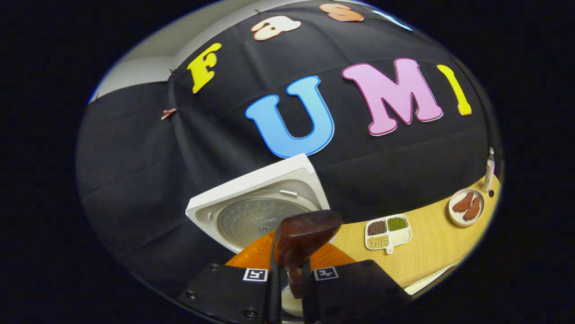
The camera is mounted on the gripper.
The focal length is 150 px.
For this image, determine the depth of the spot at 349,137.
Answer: ~478 millimeters
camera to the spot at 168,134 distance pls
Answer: ~585 millimeters
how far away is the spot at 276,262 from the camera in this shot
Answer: ~78 millimeters
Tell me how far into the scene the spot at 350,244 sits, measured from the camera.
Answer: ~395 millimeters
